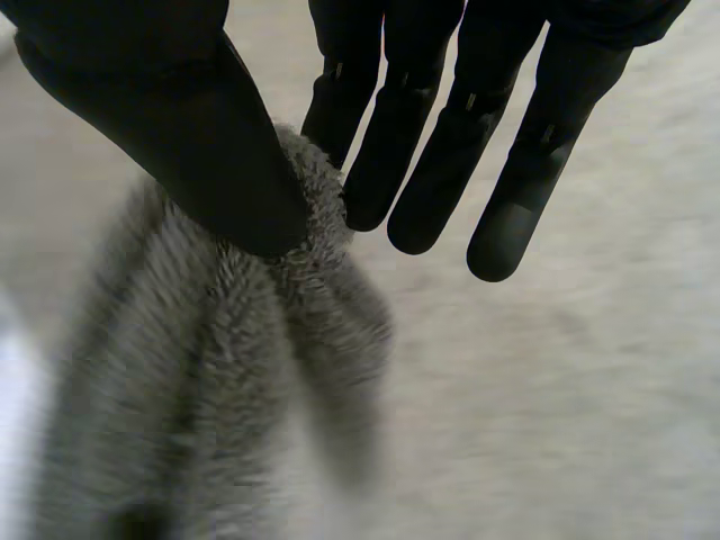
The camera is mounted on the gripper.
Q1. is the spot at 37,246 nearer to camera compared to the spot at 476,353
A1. no

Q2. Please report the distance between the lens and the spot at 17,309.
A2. roughly 0.614 metres

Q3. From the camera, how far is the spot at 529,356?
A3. roughly 0.533 metres

